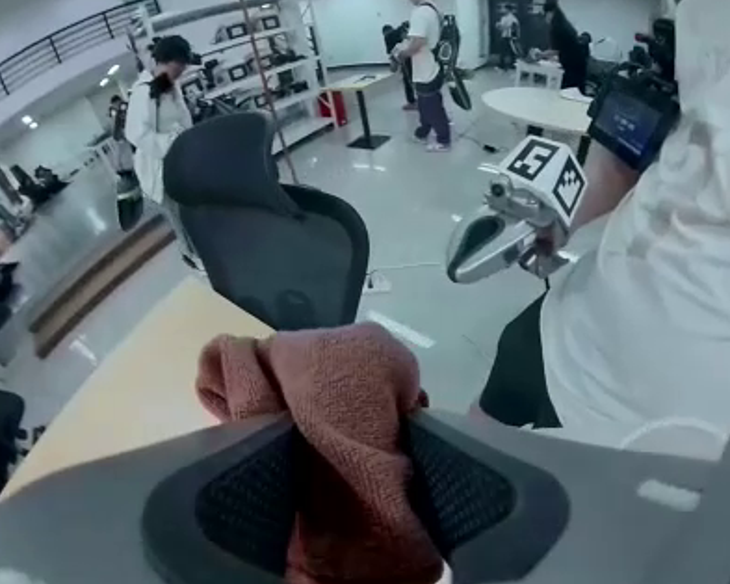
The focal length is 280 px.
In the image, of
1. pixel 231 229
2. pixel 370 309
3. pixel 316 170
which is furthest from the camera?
pixel 316 170

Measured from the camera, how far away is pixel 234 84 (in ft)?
8.203

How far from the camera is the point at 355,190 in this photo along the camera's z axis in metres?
2.456

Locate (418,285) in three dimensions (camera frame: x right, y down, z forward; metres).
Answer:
(0.323, -0.037, 1.663)

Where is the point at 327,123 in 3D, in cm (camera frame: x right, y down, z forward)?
(-53.5, -248.8, 369.5)

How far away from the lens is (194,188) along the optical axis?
47.3 centimetres

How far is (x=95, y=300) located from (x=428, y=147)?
12.196 ft

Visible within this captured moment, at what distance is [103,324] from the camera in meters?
1.802

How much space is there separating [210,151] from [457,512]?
0.541 metres

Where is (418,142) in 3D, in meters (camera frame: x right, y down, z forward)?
(0.650, -1.753, 3.007)

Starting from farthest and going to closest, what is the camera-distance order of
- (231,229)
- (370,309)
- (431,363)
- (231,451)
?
(370,309), (431,363), (231,229), (231,451)

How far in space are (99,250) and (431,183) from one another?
3.423 meters

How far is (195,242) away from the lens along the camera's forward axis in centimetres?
64.9

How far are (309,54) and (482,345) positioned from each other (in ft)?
13.266

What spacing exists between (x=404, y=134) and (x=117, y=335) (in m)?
3.654

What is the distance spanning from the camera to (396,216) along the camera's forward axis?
2.134 m

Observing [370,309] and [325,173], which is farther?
[325,173]

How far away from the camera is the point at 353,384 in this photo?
3.70 inches

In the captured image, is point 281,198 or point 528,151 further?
point 281,198

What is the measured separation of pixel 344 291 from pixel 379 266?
129.6cm

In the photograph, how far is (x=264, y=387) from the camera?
10.0 centimetres

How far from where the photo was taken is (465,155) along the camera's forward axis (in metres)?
2.665

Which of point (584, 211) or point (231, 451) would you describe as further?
point (584, 211)
